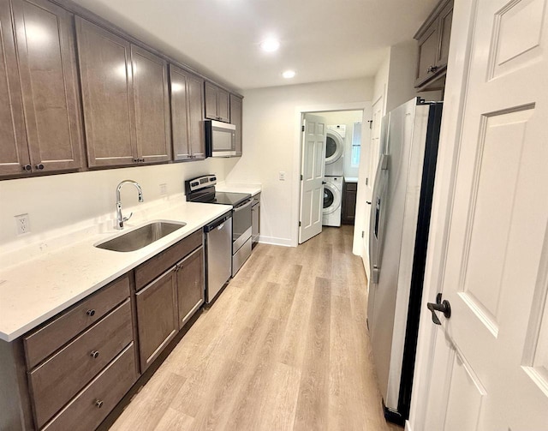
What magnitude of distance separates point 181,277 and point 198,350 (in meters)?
0.59

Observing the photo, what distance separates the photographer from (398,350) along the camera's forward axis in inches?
58.5

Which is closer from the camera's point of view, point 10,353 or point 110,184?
point 10,353

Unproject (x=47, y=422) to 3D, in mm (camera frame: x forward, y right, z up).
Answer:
(1143, -953, -872)

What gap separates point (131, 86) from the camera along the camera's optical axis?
196 centimetres

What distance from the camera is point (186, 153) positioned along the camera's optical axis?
2.73m

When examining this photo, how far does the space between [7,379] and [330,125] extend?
5597mm

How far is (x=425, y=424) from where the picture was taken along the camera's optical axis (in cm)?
121

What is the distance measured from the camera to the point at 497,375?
69 cm

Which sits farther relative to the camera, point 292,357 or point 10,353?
point 292,357

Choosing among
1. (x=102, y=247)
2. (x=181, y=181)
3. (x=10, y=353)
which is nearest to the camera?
(x=10, y=353)

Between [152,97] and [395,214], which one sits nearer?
[395,214]

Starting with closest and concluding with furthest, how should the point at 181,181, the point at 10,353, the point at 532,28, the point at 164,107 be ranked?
the point at 532,28
the point at 10,353
the point at 164,107
the point at 181,181

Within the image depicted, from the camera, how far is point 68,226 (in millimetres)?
1834

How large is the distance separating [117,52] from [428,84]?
7.30 feet

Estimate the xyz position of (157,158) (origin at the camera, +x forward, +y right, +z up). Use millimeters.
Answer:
(2287, -985, 476)

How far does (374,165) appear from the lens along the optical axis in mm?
3141

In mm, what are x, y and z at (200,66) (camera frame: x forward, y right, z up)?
(2984, -805, 1638)

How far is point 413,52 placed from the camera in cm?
241

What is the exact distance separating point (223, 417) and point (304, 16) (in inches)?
104

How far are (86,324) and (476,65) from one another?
74.7 inches

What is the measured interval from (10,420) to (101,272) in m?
0.64

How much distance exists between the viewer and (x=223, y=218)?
2.78 metres
